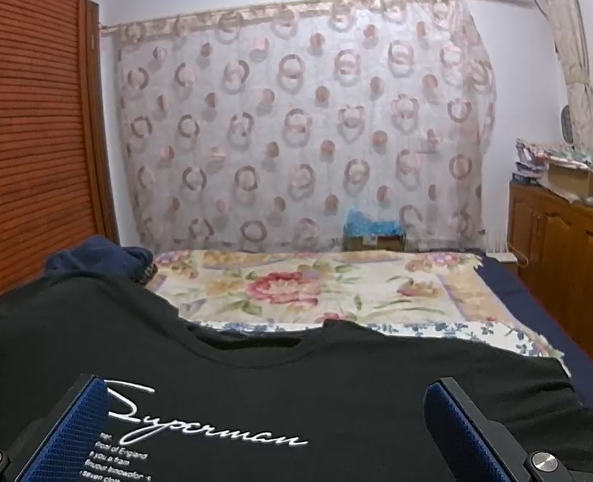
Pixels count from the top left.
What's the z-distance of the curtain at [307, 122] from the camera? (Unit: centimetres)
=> 209.4cm.
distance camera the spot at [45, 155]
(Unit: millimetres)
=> 1015mm.
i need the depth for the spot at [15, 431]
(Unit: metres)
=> 0.239m.
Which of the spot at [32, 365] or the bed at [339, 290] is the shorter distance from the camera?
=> The spot at [32, 365].
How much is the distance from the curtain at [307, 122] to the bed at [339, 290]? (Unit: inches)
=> 46.6in.
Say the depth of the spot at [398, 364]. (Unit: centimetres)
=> 36.5cm.
